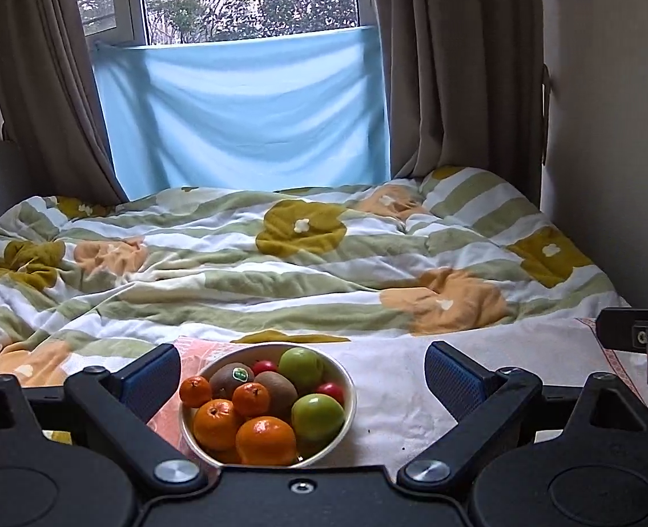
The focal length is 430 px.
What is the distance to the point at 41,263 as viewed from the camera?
103.4cm

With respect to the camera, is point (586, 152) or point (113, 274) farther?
point (586, 152)

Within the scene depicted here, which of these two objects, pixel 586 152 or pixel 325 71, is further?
pixel 325 71

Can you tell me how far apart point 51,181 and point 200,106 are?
2.293 ft

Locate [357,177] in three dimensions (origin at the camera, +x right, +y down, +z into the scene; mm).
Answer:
(137, -350, 1717)

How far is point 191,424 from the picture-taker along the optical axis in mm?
435

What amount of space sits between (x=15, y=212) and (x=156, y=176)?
651 millimetres

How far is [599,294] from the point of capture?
80.0 centimetres

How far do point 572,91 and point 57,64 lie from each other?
185.3 cm

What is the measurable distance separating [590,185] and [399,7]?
0.85 metres

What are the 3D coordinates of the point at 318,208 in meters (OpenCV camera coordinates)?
(-0.016, -0.155, 1.208)

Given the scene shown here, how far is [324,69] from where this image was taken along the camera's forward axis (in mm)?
1511

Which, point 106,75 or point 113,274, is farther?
point 106,75

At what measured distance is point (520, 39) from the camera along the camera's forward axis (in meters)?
1.27

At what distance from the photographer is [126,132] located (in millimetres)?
1572

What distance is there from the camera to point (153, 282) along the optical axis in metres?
1.02

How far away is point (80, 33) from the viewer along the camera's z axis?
124.2 cm

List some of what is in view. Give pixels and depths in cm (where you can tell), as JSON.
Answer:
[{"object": "fruits", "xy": [266, 438], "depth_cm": 38.8}, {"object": "bed", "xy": [423, 392]}, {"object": "bowl", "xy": [348, 392], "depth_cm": 45.8}]
